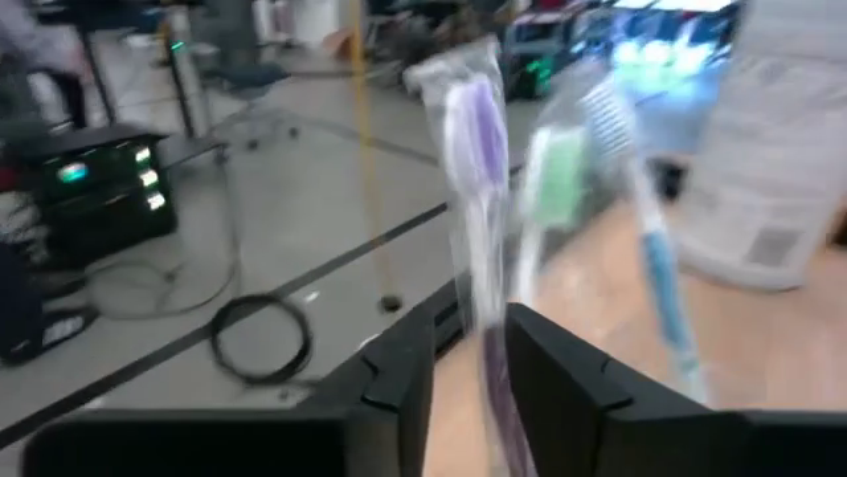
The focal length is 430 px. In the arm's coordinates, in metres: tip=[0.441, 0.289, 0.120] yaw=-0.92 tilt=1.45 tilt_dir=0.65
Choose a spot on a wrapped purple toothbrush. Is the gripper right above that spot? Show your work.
Wrapped purple toothbrush: at (479, 146)
Spot straight below the gripper: (466, 317)
Offset right in the image ~ 0.003 m
Offset up in the image ~ 0.018 m
Image right, in the arm's axes = (cos(yaw), sin(yaw)) = (cos(-0.92), sin(-0.92)) = (0.606, -0.796)
Image up, in the arm's axes = (-sin(yaw), cos(yaw)) = (0.796, 0.606)
Move = offset right * image right + offset up * image up = 0.003 * (0.606, -0.796) + 0.018 * (0.796, 0.606) = (0.016, 0.009) m
New position = tip + move = (0.441, 0.289) + (0.016, 0.009) = (0.457, 0.298) m
Distance to move = sqrt(0.016**2 + 0.009**2) = 0.018 m
Lined up (within 0.02 m)? 0.018 < 0.02, so yes
